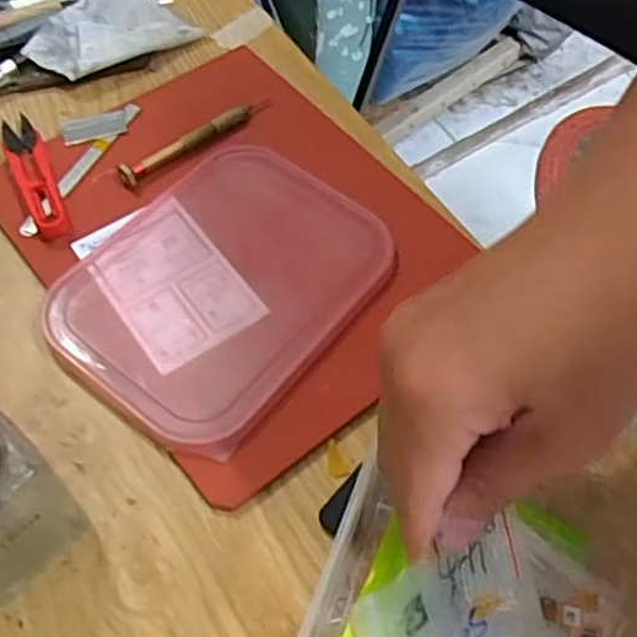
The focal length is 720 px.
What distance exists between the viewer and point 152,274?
1.257 ft

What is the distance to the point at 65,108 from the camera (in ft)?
1.48

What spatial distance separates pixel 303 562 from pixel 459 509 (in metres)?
0.10

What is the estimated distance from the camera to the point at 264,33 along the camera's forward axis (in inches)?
19.39

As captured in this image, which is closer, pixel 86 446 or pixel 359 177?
pixel 86 446

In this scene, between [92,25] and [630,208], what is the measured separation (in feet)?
1.23

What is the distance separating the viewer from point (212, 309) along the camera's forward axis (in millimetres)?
376

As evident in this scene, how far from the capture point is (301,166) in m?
0.43

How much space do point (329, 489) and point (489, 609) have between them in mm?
88

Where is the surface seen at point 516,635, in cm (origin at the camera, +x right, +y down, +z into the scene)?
(8.0, 12.8, 29.4)

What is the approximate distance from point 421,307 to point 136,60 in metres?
0.32

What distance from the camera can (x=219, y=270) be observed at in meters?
0.39

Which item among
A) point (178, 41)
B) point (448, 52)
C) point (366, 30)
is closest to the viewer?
point (178, 41)

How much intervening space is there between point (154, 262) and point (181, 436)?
104 millimetres

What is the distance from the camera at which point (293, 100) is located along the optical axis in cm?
45.9

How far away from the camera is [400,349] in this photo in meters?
0.23

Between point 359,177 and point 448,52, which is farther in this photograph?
point 448,52

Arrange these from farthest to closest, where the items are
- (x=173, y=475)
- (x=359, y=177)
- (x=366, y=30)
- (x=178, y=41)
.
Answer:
(x=366, y=30) > (x=178, y=41) > (x=359, y=177) > (x=173, y=475)

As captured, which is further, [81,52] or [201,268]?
[81,52]

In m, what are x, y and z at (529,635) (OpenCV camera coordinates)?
(0.086, 0.129, 0.296)

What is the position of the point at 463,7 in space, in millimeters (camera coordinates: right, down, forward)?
(216, -463, 1085)

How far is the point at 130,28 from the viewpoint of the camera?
1.563ft

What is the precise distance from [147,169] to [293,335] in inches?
5.42
